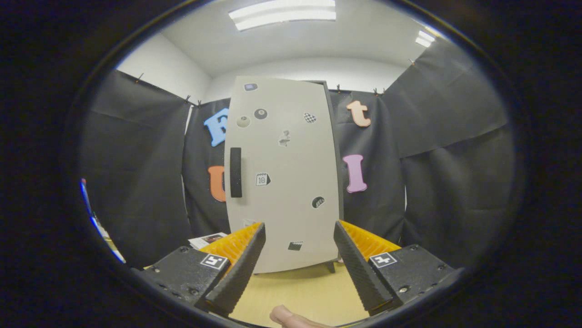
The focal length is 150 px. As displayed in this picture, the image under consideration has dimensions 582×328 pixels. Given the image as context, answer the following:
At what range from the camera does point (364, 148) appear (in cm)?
101.4

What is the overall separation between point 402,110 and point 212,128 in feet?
4.948

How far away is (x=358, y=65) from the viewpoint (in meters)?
1.296

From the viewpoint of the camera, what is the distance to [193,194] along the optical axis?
37.37 inches

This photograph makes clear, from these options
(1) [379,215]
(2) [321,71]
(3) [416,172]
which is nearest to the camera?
(3) [416,172]

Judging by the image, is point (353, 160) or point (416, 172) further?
point (353, 160)

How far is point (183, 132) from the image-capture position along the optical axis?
999 mm

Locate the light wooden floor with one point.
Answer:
[300, 291]

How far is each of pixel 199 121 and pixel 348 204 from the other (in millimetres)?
1501

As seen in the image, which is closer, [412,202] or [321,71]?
[412,202]

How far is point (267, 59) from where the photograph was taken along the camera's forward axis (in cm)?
143.3

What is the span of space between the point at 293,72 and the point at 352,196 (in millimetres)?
1629

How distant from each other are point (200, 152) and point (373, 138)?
140.0 centimetres

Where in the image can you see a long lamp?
(284, 13)

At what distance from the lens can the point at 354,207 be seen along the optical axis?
100.3cm

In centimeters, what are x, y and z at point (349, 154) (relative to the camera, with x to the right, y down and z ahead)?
(40.6, -9.8, 104.6)

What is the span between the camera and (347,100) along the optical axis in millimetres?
1089

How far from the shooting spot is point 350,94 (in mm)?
1090

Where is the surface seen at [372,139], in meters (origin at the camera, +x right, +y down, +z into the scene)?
(0.590, -0.228, 0.999)

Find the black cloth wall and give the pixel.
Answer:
[136, 182]
